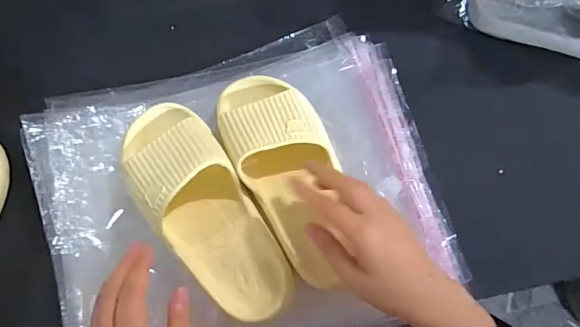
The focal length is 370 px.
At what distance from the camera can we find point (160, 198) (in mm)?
353

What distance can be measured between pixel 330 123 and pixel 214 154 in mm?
144

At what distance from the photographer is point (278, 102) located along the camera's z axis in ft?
1.325

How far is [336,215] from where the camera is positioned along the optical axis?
0.307 metres

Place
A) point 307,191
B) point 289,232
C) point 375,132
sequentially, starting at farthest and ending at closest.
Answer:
point 375,132 > point 289,232 > point 307,191

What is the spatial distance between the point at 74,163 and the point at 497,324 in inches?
17.25

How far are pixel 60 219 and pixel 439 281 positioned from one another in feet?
1.227

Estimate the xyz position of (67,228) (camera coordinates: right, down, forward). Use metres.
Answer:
(-0.230, 0.068, 0.396)

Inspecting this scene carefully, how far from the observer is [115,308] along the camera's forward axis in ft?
0.937

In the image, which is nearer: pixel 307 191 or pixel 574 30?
pixel 307 191

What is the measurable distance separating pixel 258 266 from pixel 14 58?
443 mm

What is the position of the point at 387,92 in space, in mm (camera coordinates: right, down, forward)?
(111, -80, 423)

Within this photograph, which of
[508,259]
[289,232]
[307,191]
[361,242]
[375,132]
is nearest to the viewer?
[361,242]

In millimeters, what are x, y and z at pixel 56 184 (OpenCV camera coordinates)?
(-245, 23, 405)

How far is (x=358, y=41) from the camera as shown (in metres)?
0.447

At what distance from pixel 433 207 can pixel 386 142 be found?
0.086 metres

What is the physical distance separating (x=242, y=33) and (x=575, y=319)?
47.05 inches

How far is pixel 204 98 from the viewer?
0.446 m

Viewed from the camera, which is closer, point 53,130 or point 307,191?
point 307,191

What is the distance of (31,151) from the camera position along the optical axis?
1.319 feet

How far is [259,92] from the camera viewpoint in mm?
433

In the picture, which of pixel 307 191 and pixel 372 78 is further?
pixel 372 78

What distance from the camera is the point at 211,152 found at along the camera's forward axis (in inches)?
14.54
